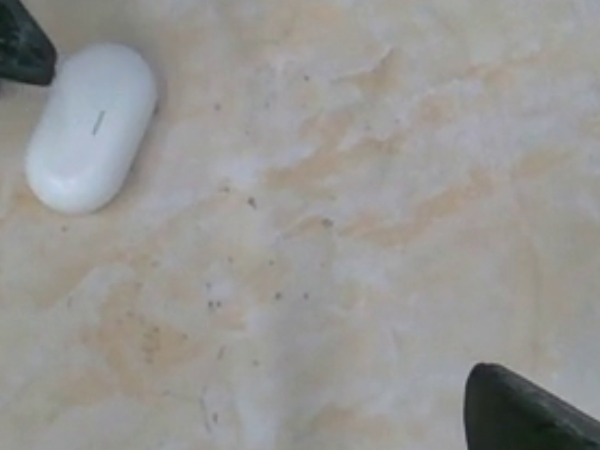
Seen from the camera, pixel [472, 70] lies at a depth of 361 mm.
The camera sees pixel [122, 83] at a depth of 351 mm.
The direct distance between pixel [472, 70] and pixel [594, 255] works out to 82 mm.
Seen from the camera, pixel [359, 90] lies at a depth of 363 mm.
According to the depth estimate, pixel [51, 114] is 350 mm from the camera.
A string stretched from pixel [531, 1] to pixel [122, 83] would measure 157 mm.
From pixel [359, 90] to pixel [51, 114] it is 117 mm.
